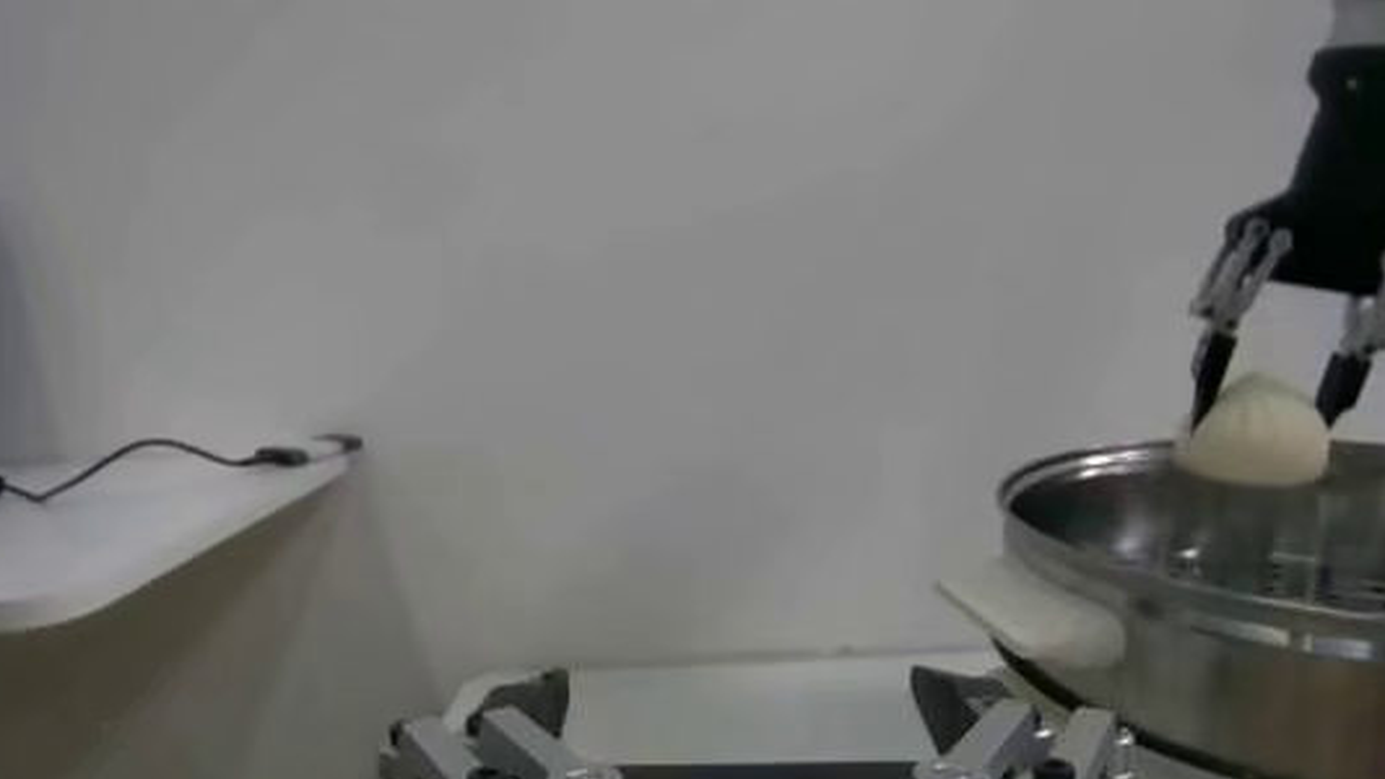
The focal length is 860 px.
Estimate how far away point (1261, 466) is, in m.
0.445
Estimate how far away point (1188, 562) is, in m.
0.513
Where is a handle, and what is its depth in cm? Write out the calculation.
Pixel: (1045, 621)
Opposite edges: (960, 581), (1119, 658)
Apparent size = sqrt((1119 - 960)^2 + (658 - 581)^2) = 177 px
Real size ≈ 7.9 cm
Distance from the camera = focal length * real size / apparent size = 860 * 7.9 / 177 = 38.4 cm
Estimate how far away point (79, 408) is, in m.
0.734
